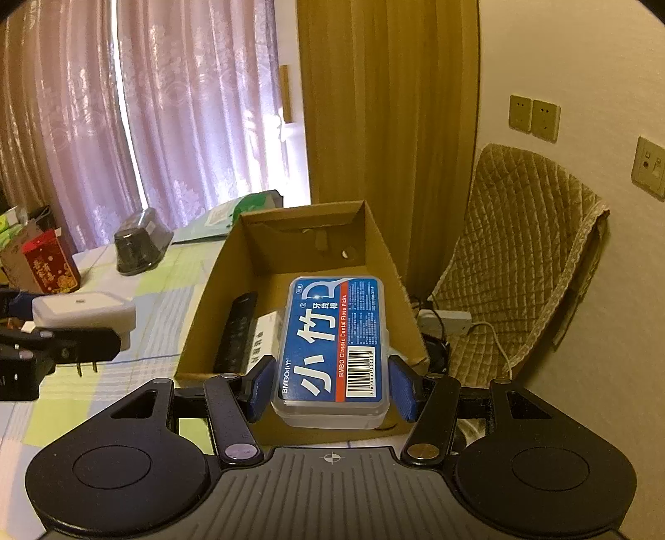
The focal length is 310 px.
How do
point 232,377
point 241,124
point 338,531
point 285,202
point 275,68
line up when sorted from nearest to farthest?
point 338,531 < point 232,377 < point 275,68 < point 241,124 < point 285,202

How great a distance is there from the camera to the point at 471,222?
791 mm

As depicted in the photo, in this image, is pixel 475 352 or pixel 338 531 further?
pixel 475 352

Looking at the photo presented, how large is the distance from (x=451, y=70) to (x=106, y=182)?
1.675 meters

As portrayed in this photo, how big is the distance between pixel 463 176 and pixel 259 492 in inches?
38.63

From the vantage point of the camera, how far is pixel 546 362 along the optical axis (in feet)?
2.138

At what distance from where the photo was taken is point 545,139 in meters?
0.523

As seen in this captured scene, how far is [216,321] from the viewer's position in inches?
13.57

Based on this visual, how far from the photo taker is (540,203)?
538 mm

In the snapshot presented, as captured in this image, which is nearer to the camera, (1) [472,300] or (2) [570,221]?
(2) [570,221]

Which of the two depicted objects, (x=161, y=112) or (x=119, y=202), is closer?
(x=161, y=112)

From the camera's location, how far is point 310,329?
0.143m

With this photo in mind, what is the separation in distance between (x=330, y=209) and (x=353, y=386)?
1.331ft

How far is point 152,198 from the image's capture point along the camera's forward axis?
1.436 metres

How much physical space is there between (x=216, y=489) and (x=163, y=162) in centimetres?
171.1

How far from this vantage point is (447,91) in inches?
26.86

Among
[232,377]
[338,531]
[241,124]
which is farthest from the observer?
[241,124]

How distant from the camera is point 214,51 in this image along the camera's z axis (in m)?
1.084

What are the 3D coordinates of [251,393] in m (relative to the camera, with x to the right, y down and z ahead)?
(-0.027, 0.035, 0.098)

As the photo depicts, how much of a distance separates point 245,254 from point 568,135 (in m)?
0.697

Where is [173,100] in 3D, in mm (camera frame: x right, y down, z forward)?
(-779, -925, 1189)

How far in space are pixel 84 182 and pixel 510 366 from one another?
203.5 centimetres

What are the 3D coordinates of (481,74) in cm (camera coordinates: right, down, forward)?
(42.5, -60.2, 65.1)
